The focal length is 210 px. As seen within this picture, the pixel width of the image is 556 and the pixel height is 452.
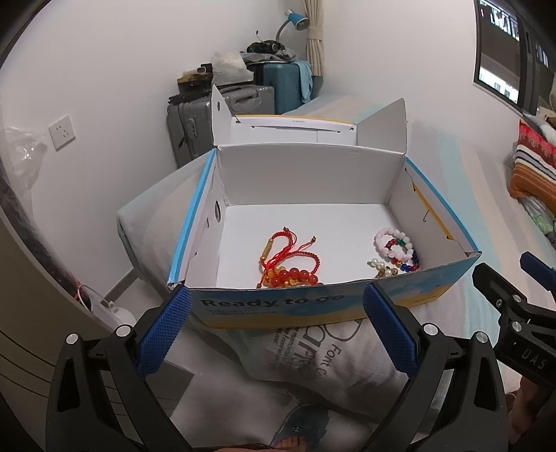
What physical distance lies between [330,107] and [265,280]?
1.003m

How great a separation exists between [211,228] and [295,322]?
164 millimetres

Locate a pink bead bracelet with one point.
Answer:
[394,242]

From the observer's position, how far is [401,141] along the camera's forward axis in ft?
1.098

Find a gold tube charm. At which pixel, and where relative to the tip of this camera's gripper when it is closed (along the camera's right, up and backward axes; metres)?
(266, 250), offset (-0.014, 0.003, -0.185)

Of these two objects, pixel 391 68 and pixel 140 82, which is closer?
pixel 140 82

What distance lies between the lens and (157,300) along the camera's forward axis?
818 millimetres

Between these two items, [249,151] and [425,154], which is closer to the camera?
[249,151]

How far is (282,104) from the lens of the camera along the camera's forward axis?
0.949 meters

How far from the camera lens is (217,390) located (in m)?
0.600

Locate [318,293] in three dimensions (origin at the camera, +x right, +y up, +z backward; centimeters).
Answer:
(3.4, -5.3, -16.5)

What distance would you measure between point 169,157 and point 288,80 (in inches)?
27.51

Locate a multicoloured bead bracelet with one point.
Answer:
(405, 259)

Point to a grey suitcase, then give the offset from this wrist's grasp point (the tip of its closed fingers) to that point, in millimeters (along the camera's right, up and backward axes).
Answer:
[195, 118], offset (-286, 422, -514)

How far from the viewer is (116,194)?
669 millimetres

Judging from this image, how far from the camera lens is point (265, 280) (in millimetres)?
280

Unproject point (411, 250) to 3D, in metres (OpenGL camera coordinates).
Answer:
(0.225, -0.036, -0.304)

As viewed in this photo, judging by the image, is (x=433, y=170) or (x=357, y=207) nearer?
(x=357, y=207)

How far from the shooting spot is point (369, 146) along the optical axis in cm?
47.2

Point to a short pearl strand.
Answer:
(379, 266)

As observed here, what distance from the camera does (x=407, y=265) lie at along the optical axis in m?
0.298

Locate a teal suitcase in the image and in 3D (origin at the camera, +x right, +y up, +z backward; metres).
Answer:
(281,87), at (0.027, 0.694, -0.889)

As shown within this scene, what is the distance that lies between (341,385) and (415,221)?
290 mm
